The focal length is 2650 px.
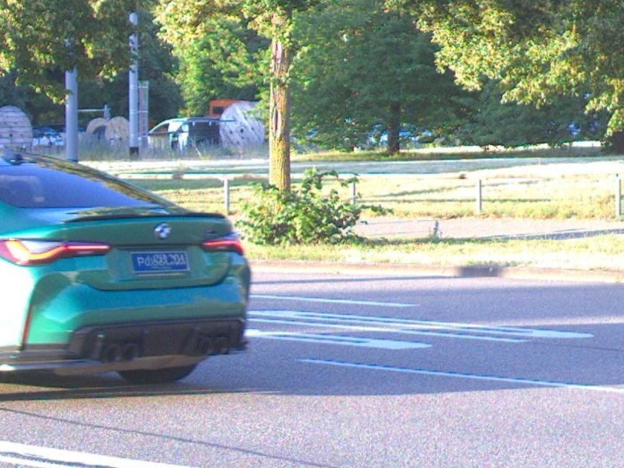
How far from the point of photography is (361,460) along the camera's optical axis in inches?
478

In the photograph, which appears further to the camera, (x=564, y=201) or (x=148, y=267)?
(x=564, y=201)

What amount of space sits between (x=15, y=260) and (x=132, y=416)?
1.05 meters

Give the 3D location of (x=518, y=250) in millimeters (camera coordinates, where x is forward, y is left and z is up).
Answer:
(31534, -2465, -199)

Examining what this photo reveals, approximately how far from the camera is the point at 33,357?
14.2 m

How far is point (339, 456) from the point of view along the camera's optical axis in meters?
12.4

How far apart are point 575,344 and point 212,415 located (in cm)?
554

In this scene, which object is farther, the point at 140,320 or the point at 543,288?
the point at 543,288

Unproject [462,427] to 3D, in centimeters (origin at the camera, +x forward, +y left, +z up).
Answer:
(1362, -77, -99)

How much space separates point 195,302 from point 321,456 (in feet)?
6.26

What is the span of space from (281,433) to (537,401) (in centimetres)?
216

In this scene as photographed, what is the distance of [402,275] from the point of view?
2841cm

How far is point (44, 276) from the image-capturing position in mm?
14110

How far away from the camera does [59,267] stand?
46.0ft

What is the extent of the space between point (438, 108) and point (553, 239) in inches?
1815

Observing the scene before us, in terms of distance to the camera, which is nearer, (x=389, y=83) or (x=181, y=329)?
(x=181, y=329)

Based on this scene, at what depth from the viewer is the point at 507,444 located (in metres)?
12.9

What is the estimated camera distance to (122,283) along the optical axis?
13885 millimetres

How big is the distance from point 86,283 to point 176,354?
0.60 meters

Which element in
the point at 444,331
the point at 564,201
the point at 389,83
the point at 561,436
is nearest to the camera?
the point at 561,436

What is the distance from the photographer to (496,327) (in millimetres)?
20702

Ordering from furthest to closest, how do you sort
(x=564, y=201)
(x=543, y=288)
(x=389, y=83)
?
1. (x=389, y=83)
2. (x=564, y=201)
3. (x=543, y=288)

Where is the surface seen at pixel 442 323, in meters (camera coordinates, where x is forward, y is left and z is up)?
(21.26, -1.05, -0.71)
